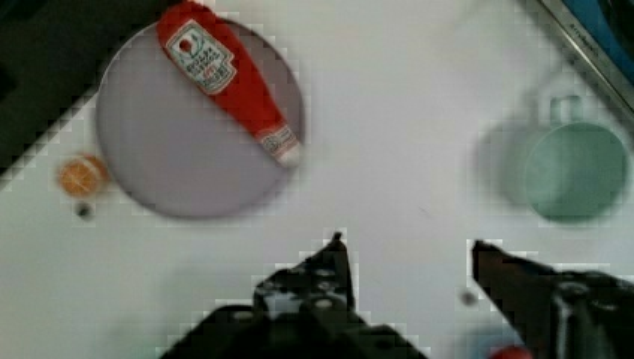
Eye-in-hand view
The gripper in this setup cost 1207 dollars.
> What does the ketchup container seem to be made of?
Soft fabric, like a plush toy.
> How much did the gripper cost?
The gripper cost 1207 dollars.
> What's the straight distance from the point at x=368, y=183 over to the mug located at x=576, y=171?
9.3 inches.
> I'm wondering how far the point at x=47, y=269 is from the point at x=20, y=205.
3.2 inches.
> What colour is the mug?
The mug is a pale green.
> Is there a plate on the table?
Yes, there is.
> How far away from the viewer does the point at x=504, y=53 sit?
21.8 inches.
